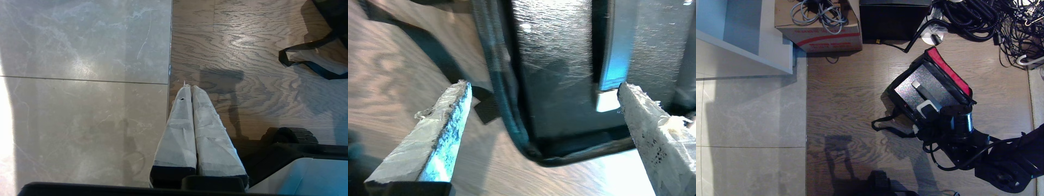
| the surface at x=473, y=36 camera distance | 11.4 in |
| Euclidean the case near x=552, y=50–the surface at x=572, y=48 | 0.7 in |
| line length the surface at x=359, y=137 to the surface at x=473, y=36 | 10.3 in |
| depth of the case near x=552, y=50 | 6.8 in |
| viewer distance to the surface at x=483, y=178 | 16.5 in |
